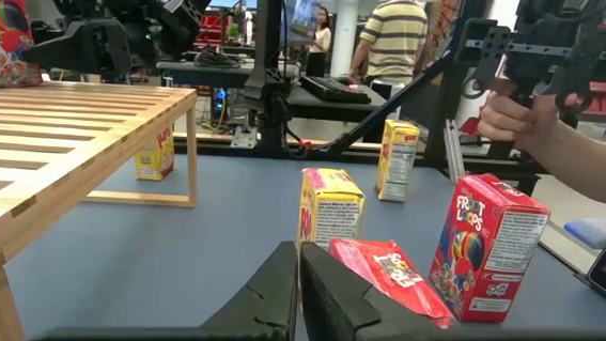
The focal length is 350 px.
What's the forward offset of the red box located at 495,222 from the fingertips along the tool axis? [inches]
approx. 6.6 inches
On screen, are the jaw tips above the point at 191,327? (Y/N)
Y
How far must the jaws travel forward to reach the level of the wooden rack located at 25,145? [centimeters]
approx. 10.3 centimeters
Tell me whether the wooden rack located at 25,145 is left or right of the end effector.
left
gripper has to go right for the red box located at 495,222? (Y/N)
Y
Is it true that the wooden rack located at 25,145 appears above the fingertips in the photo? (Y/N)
Y
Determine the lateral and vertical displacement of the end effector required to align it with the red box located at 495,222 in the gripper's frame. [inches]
7.1 inches right, then 2.5 inches down
